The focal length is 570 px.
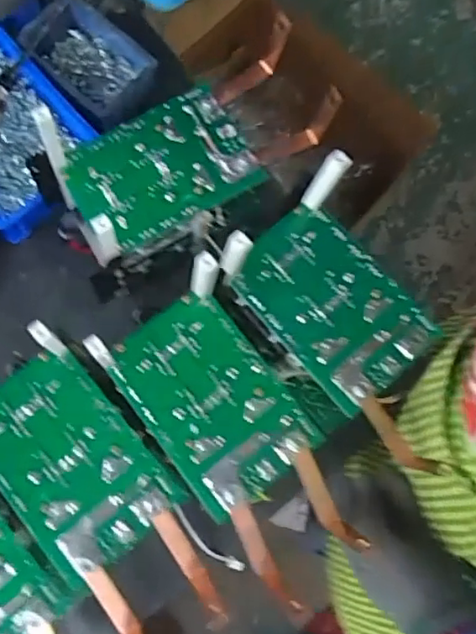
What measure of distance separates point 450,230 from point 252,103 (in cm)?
58.1

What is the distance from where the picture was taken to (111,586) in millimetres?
445

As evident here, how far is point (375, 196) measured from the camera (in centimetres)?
130.4

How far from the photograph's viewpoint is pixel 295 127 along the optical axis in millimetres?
1332

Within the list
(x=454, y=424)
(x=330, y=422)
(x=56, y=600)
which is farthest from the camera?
(x=330, y=422)

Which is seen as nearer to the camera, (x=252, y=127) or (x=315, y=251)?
(x=315, y=251)

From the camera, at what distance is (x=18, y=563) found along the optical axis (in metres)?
0.434

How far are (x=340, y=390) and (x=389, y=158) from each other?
3.011ft

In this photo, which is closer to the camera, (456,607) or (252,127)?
(456,607)

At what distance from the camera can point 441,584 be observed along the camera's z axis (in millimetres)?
463

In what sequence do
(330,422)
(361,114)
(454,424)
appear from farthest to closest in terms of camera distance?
(361,114), (330,422), (454,424)

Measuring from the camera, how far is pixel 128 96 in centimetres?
62.0

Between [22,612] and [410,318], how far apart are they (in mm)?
395

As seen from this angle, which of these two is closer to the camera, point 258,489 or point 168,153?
point 258,489

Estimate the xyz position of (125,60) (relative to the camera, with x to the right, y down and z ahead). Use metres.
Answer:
(-0.133, -0.298, 0.643)

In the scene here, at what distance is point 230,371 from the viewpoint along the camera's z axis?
19.16 inches

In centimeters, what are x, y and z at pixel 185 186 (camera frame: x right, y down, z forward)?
(-5.0, -11.8, 51.4)

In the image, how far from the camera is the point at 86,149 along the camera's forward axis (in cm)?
50.7

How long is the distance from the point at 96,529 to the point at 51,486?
0.163 ft

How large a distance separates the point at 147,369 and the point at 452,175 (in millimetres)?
1261

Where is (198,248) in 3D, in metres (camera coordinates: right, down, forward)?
(-0.045, -0.073, 0.603)

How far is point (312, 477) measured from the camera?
471 mm

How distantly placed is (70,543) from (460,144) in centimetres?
143.9
